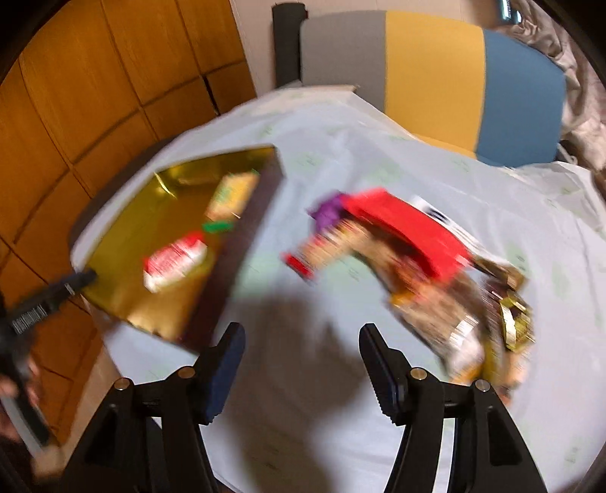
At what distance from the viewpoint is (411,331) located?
0.177 m

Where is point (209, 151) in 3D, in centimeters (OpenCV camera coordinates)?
(-20.3, -25.0, 44.5)

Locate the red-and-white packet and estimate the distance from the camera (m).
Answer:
(174, 262), 0.249 m

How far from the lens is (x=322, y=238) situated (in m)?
0.211

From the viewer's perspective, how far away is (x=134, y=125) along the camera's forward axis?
0.656 meters

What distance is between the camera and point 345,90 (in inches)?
25.04

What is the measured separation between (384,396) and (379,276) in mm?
151

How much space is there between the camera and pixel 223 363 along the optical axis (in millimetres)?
78

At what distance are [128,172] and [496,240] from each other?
0.931 metres

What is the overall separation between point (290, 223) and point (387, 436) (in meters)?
0.235

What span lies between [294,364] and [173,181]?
1.328ft

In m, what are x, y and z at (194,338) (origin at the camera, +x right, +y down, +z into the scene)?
(-0.086, 0.059, 0.168)

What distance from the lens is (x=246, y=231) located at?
235mm

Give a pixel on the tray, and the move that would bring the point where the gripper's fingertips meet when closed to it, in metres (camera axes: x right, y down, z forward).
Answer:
(125, 266), offset (-0.283, -0.035, 0.167)

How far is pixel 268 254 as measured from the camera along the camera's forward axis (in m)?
0.247

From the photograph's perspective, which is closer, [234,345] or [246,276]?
[234,345]

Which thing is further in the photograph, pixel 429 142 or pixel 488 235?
pixel 429 142

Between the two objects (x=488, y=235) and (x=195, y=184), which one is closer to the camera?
(x=488, y=235)

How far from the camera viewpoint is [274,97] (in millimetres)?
665
